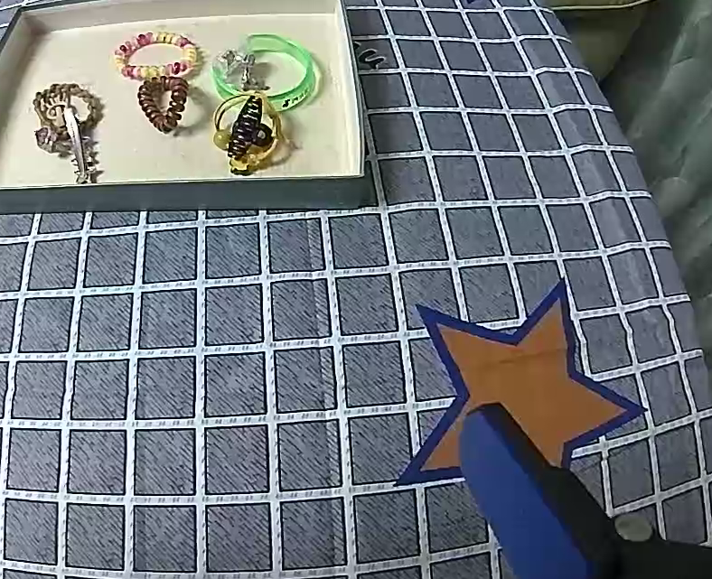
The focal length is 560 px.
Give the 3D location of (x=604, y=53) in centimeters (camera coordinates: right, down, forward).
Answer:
(45.0, -38.4, 83.3)

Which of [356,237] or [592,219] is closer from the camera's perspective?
[356,237]

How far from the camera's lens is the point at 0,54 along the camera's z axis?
365mm

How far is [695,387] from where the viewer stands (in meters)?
0.328

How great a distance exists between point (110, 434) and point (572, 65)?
46.3cm

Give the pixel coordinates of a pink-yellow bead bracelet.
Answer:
(156, 54)

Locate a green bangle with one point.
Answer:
(267, 72)

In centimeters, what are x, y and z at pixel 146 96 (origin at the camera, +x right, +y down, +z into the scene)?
(-14.9, -14.2, 36.8)

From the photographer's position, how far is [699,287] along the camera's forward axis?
844mm

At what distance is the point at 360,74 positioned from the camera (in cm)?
41.7

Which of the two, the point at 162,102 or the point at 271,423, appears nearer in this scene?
the point at 271,423

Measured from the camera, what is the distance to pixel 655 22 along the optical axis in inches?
31.59

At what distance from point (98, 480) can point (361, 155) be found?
9.78 inches

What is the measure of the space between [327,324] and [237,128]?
0.472ft

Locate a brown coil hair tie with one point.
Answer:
[163, 104]

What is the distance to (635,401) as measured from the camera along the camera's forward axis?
324mm

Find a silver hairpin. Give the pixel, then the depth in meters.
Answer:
(70, 128), 0.356 meters

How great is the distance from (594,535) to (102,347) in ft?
0.963

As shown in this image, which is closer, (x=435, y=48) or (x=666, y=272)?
(x=666, y=272)

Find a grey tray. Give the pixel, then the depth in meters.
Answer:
(150, 199), 0.332 meters

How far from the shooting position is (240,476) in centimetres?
28.3

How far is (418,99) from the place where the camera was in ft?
1.345
